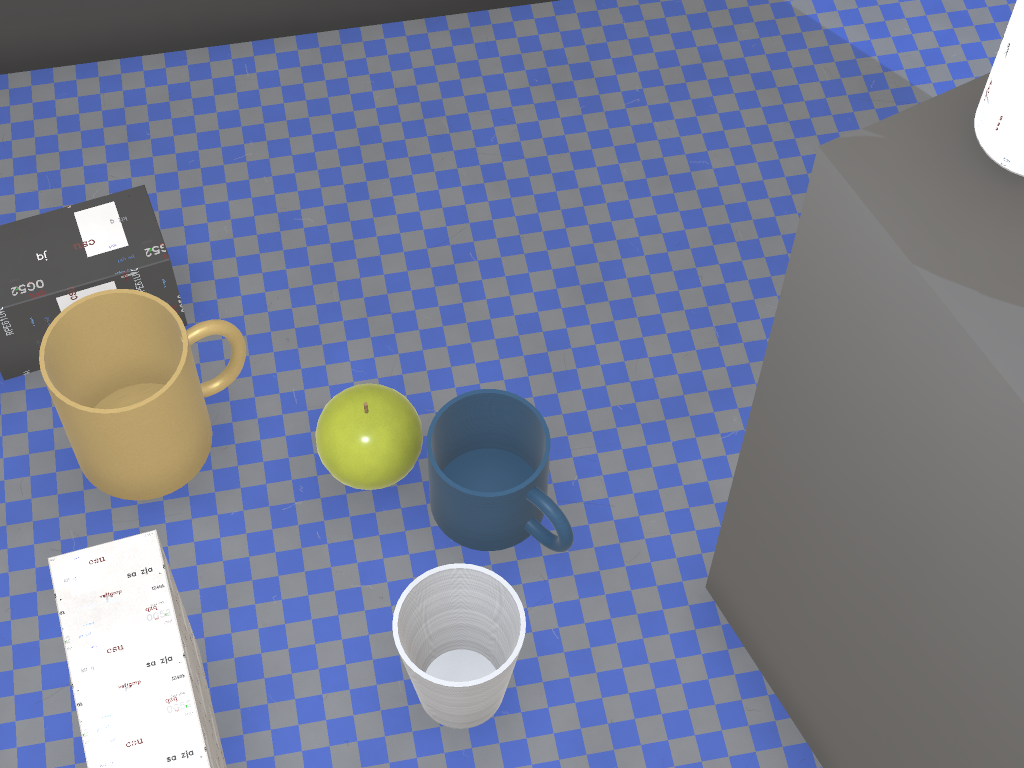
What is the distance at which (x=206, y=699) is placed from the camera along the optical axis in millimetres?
1036

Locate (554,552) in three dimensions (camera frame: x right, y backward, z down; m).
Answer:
(0.028, -1.149, 0.110)

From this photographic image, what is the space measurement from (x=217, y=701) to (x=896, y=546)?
45.9 cm

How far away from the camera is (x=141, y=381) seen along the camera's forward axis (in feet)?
3.95

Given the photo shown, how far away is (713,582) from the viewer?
1118 mm

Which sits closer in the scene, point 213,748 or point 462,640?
point 213,748

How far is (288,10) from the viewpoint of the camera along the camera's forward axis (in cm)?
137.5

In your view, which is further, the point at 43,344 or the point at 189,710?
the point at 43,344

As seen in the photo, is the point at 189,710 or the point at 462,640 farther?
the point at 462,640

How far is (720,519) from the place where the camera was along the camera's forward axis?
1.16 metres

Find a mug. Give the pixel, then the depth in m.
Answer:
[125, 370], 1.189 m

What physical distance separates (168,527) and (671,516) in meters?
0.33

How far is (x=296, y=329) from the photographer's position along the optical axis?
1.24m

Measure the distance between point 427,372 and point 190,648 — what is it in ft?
0.97

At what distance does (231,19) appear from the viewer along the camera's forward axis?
1.37 m

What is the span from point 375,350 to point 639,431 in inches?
7.62

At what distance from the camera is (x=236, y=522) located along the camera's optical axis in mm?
1157

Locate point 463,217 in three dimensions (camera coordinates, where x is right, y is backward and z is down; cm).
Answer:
(-3.6, -128.9, -12.2)
